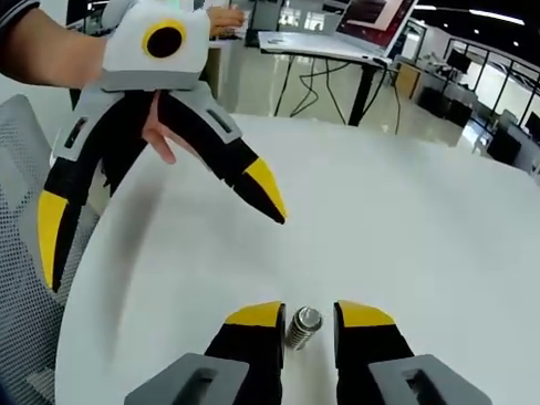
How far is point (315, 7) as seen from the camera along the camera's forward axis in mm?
3488

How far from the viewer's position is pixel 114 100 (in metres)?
0.12

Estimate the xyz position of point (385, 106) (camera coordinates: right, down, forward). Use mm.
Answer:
(1748, -1503, 3094)

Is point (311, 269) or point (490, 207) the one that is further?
point (490, 207)

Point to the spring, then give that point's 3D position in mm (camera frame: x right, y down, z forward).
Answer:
(303,324), at (16, 63, 109)

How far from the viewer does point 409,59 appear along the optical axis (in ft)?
11.94

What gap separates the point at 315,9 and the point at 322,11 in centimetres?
14.5

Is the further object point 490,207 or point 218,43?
point 218,43

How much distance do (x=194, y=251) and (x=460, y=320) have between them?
266mm

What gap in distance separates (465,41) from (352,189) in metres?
6.06

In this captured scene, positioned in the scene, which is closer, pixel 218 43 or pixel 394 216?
pixel 394 216

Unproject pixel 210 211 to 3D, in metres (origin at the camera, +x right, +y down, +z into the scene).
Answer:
(-0.062, 0.010, 0.240)

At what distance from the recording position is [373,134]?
1.418ft

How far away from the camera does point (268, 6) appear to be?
3.60m

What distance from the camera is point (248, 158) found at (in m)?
0.17

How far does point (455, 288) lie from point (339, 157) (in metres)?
0.25

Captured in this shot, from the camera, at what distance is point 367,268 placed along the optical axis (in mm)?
200

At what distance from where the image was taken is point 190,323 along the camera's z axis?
0.500 ft
